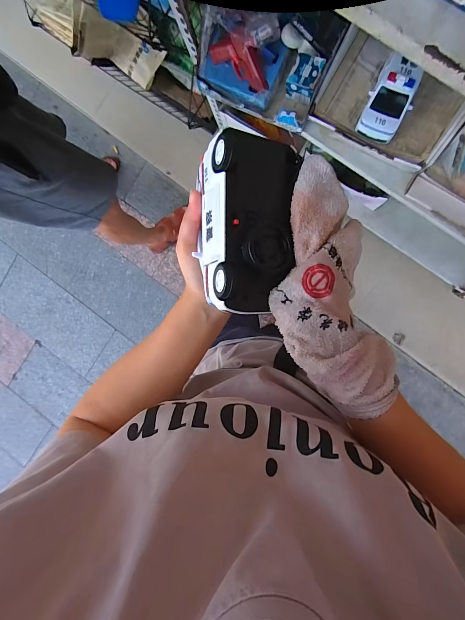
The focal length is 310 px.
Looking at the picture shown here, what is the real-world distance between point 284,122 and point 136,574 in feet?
2.51

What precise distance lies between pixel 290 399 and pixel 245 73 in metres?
0.67

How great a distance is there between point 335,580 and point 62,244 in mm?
1606

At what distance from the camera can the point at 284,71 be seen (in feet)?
2.17

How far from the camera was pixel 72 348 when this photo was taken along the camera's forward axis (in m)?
1.51

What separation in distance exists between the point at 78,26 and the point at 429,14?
90.6 cm

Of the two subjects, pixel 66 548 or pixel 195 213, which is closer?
pixel 66 548

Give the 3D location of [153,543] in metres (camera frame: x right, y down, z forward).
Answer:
(-0.040, 0.119, 0.157)

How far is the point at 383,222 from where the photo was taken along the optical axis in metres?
0.97

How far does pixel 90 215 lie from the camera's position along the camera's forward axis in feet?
2.62

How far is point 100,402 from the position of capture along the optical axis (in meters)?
0.32

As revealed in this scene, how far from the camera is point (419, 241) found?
3.192ft

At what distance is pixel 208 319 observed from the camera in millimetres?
319

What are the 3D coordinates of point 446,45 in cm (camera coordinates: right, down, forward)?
(23.5, -29.0, 33.8)

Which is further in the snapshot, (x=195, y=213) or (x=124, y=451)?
(x=195, y=213)

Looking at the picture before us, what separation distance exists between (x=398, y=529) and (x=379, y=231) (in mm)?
967

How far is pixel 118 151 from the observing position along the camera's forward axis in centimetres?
135.0

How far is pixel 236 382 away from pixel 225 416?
104 mm

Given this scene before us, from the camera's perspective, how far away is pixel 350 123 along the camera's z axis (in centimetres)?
66.3

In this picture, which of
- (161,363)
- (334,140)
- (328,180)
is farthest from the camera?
(334,140)

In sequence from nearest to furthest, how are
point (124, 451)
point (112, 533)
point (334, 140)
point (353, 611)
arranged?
point (353, 611) → point (112, 533) → point (124, 451) → point (334, 140)

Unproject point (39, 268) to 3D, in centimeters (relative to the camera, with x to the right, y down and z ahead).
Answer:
(-93.2, -20.2, 148.4)
